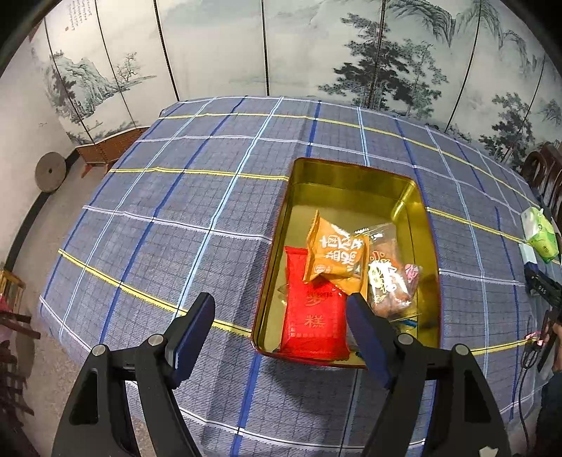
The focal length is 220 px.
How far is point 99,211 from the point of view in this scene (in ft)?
0.999

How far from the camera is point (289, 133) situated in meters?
0.391

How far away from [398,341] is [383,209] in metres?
0.251

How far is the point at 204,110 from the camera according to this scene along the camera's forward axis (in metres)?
0.476

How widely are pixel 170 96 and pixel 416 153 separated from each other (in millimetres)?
1198

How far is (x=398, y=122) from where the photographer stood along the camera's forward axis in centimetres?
44.0

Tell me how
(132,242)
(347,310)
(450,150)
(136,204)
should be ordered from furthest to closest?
(450,150) > (136,204) > (132,242) > (347,310)

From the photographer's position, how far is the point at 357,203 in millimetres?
289

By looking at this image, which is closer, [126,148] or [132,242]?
[132,242]

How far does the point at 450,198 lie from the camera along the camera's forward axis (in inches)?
11.84

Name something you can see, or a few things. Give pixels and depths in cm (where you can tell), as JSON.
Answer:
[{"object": "orange packet", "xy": [334, 257], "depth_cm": 17.6}, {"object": "gold tin", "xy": [351, 179], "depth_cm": 28.4}, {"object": "red packet", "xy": [313, 316], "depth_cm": 17.2}, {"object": "green tissue pack", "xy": [541, 236]}]

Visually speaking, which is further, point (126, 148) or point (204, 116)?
point (126, 148)

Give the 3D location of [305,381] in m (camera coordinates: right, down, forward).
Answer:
(0.025, 0.139, 0.178)

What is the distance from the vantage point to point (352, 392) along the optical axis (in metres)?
0.168

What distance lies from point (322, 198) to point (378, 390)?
0.252 metres

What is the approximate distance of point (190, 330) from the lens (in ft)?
0.259

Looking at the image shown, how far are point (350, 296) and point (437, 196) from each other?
32.4cm

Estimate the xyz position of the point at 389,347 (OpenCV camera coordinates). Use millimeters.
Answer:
(42, 41, 68)
